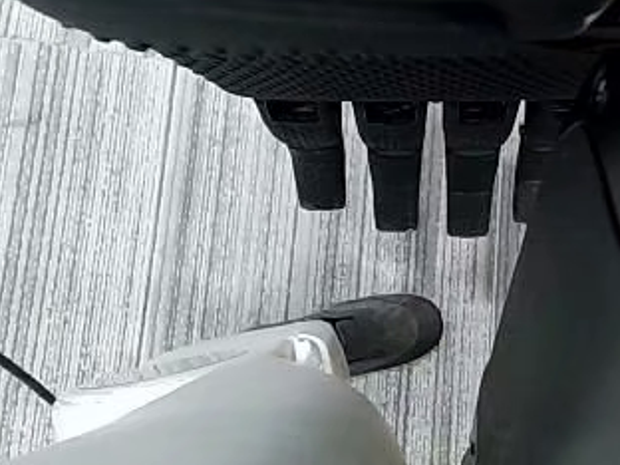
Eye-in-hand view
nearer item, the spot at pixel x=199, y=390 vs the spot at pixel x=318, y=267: the spot at pixel x=199, y=390
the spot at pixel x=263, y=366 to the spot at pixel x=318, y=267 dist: 17.2 inches
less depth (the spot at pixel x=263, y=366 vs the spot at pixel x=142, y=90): the spot at pixel x=263, y=366
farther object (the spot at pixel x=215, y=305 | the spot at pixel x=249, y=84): the spot at pixel x=215, y=305
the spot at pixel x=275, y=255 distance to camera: 23.1 inches
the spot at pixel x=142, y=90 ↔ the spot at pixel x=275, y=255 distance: 7.9 inches
